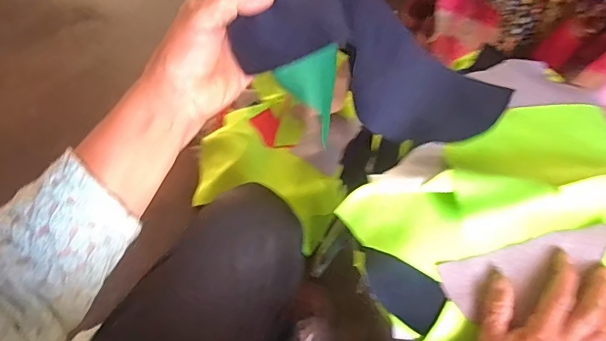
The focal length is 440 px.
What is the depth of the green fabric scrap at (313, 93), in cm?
35.1
